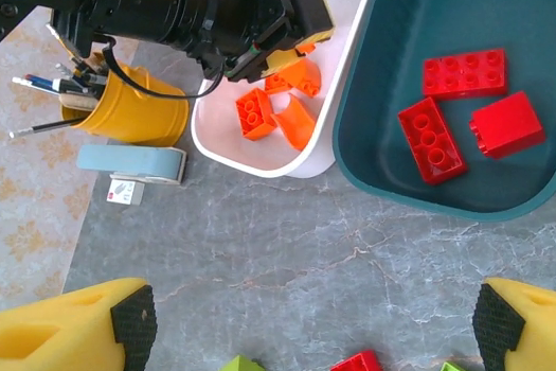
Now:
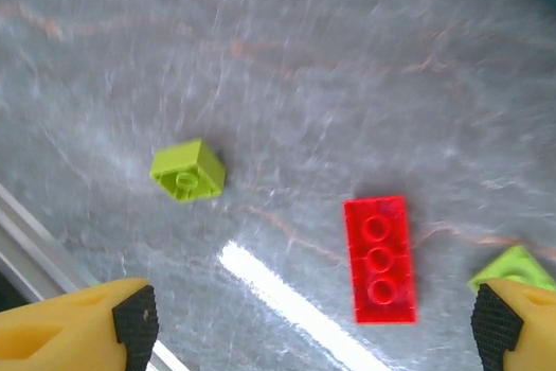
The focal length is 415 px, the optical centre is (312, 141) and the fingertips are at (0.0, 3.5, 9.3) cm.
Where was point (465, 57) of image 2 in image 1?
[375, 240]
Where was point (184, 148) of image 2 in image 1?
[231, 364]
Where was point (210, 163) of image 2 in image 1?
[250, 368]
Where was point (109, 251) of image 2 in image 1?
out of view
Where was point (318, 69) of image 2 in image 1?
[297, 279]
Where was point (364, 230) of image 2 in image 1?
out of view
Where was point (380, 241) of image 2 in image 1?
out of view
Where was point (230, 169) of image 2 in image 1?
[267, 368]
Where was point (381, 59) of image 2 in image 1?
[330, 259]
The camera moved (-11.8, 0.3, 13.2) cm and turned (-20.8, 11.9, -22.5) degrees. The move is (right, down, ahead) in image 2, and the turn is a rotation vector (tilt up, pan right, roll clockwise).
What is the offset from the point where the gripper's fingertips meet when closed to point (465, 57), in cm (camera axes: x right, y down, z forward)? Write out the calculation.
In image 1: (375, 240)
Lens distortion: small
Without the rotation = (375, 240) rotated by (20.8, -11.9, 22.5) degrees = (277, 90)
Shift in x = 277 − 465 = -188 px
Pixels from centre = 277 − 312 = -35 px
Depth = (focal length × move right − pixels from centre × move ahead) / shift = (415 × (-11.8) − (-35) × 13.2) / (-188) = (-4897 − (-462)) / (-188) = -4435 / (-188) = 23.6 cm
Right of the camera = (x − centre x) × depth / focal length = (465 − 312) × 23.6 / 415 = 8.7 cm
Down from the camera = (y − centre y) × depth / focal length = (57 − 141) × 23.6 / 415 = -4.8 cm
Offset = (right, down, depth) − fingertips = (8.7, -4.8, 23.6) − (0.0, 3.5, 9.3) = (8.7, -8.3, 14.3) cm
If I closed now, would that point be between the fingertips? no
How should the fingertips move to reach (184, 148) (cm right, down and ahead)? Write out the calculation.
In image 1: (231, 364)
Lens distortion: small
Without the rotation = (231, 364) rotated by (20.8, -11.9, 22.5) degrees = (101, 147)
Shift in x = 101 − 184 = -83 px
Pixels from centre = 101 − 312 = -211 px
Depth = (focal length × move right − pixels from centre × move ahead) / shift = (415 × (-11.8) − (-211) × 13.2) / (-83) = (-4897 − (-2785.2)) / (-83) = -2111.8 / (-83) = 25.4 cm
Right of the camera = (x − centre x) × depth / focal length = (184 − 312) × 25.4 / 415 = -7.8 cm
Down from the camera = (y − centre y) × depth / focal length = (148 − 141) × 25.4 / 415 = 0.4 cm
Offset = (right, down, depth) − fingertips = (-7.8, 0.4, 25.4) − (0.0, 3.5, 9.3) = (-7.8, -3.1, 16.1) cm
If I closed now, would that point be between the fingertips? no
